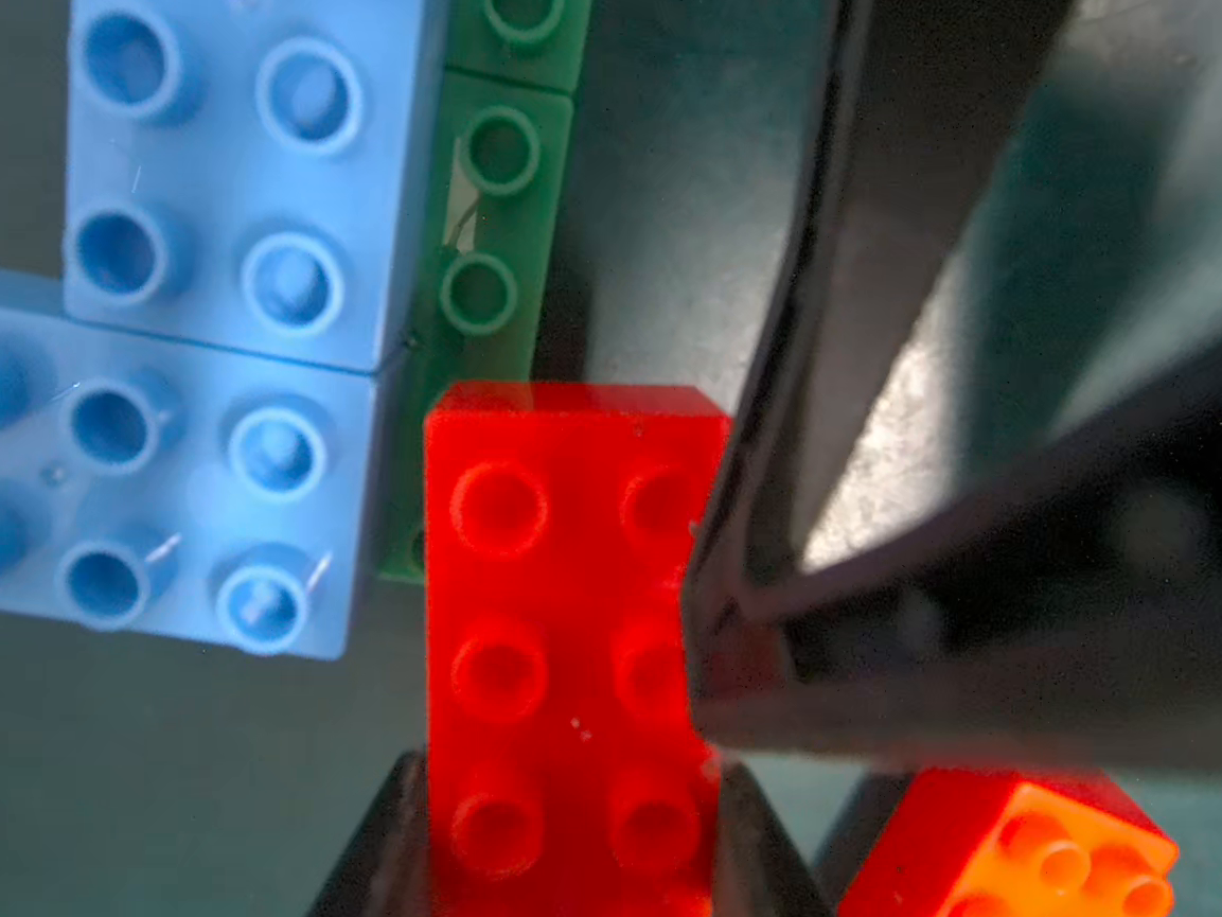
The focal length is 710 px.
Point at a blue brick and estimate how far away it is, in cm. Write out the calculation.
Location: (2, 455)
Edge pixels: (10, 610), (59, 306)
Apparent size = √((59 - 10)² + (610 - 306)²) = 308 px
Actual size ≈ 3.2 cm
Depth = focal length · actual size / apparent size = 710 · 3.2 / 308 = 7.4 cm
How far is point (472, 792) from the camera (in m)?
0.075
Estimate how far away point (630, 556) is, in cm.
7.4
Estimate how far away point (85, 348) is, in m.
0.070
